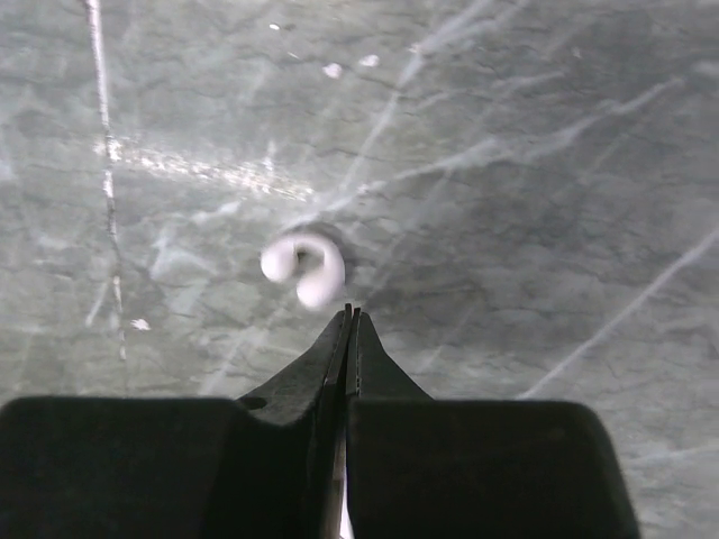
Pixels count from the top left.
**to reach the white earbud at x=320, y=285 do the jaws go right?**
no

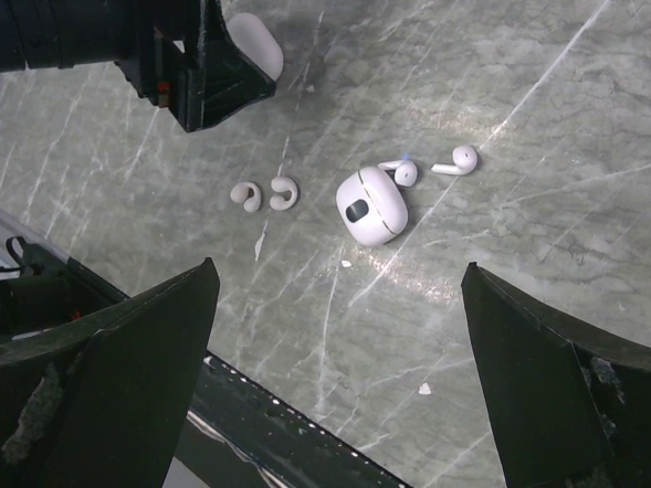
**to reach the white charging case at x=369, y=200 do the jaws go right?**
yes

